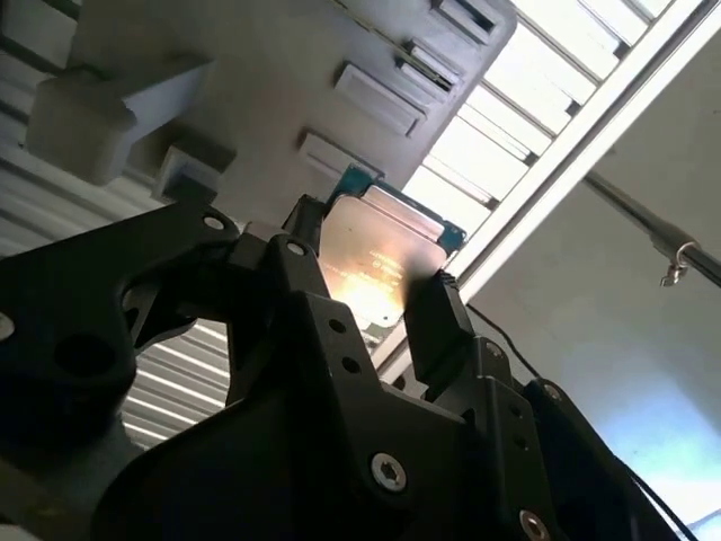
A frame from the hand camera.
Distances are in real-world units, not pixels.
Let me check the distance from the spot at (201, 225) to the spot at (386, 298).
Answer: Estimated: 6.5 cm.
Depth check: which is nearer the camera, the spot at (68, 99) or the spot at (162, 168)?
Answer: Closer: the spot at (68, 99)
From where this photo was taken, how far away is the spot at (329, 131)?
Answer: It's 28.8 cm away.
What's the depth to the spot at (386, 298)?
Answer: 14.5 cm from the camera.
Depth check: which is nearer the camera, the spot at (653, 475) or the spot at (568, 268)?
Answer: It looks like the spot at (568, 268) is nearer.
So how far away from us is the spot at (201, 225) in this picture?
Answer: I'd say 10.2 cm.
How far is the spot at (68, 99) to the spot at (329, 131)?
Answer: About 16.4 cm apart.
